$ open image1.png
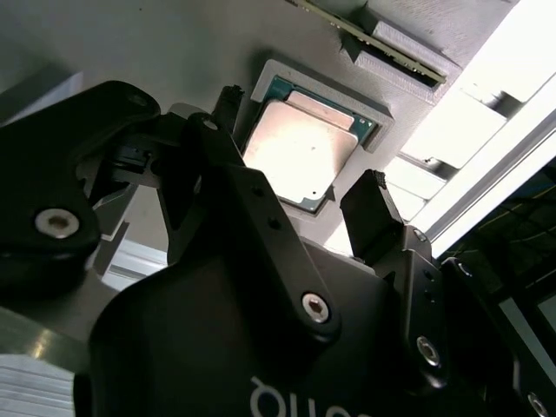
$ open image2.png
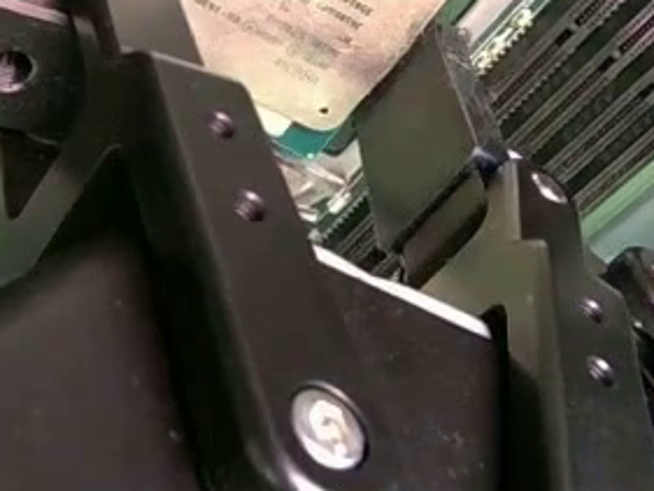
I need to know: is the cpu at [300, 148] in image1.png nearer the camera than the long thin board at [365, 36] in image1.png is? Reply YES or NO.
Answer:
NO
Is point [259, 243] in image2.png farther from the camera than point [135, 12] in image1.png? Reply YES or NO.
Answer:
NO
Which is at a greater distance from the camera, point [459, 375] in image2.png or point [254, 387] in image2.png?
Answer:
point [459, 375] in image2.png
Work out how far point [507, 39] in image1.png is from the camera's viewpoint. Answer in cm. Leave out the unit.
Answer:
13.9
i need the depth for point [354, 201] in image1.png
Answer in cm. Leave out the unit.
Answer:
15.0
